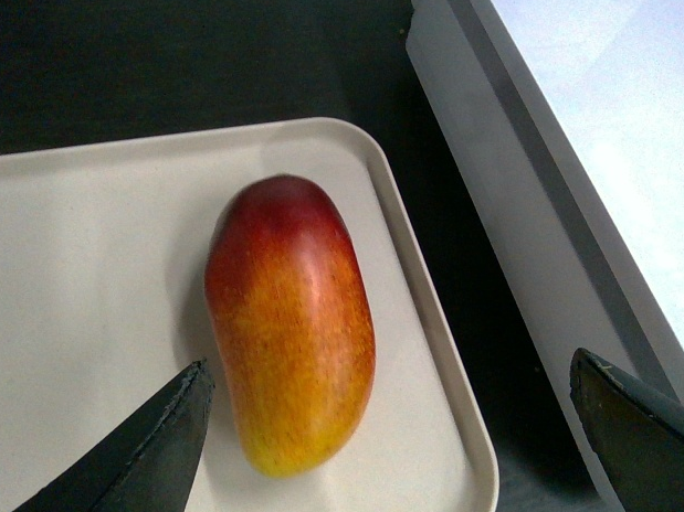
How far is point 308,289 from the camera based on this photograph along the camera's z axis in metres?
0.151

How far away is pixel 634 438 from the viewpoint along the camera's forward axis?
3.08 inches

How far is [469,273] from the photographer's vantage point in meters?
0.228

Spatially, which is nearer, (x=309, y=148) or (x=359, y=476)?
(x=359, y=476)

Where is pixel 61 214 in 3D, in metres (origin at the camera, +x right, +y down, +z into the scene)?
(-0.136, -0.020, 0.217)

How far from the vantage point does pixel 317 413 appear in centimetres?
14.5

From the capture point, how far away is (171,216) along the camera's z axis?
0.223m

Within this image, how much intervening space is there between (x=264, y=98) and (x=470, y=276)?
156 mm

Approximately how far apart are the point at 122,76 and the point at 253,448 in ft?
0.736

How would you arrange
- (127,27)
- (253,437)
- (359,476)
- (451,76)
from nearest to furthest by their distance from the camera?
(253,437), (359,476), (451,76), (127,27)

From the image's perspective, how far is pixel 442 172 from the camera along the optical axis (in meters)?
0.254

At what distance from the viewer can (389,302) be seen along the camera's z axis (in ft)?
0.698

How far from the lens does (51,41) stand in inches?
10.49

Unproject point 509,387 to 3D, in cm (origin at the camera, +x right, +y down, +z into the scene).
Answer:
(7.9, 6.2, 20.6)

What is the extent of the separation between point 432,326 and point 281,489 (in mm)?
95

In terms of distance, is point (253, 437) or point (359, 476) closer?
point (253, 437)

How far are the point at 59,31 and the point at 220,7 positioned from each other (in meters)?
0.097

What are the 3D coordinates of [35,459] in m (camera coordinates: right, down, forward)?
(-0.120, 0.081, 0.174)

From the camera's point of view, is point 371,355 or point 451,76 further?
point 451,76

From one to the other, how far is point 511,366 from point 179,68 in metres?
0.249

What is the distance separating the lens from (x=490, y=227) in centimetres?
21.9

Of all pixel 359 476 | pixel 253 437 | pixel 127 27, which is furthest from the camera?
pixel 127 27

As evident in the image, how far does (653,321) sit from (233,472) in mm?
161
